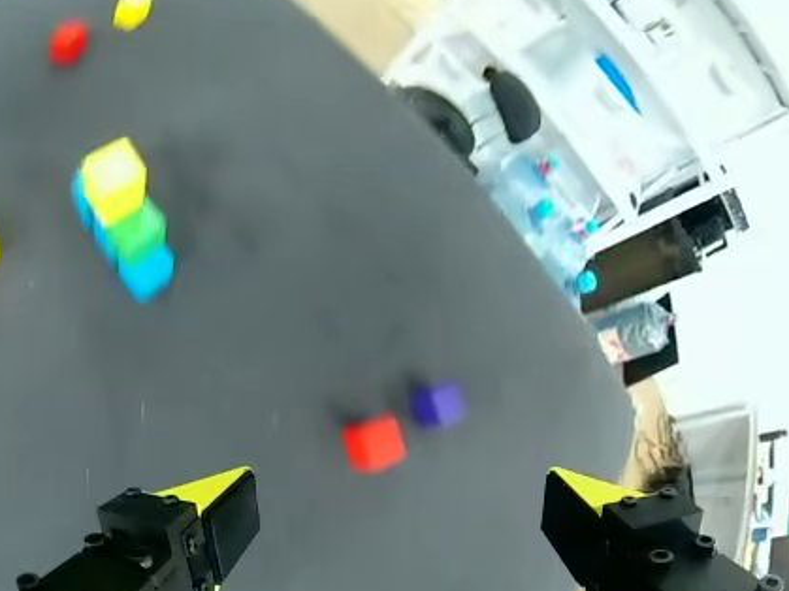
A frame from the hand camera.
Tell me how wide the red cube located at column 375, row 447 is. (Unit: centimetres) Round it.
4
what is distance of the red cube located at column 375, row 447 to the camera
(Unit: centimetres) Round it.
28
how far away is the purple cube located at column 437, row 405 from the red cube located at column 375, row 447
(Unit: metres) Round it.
0.07
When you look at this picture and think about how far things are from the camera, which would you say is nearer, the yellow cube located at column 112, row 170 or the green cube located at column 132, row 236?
yellow cube
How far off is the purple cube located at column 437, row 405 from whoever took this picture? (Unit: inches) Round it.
13
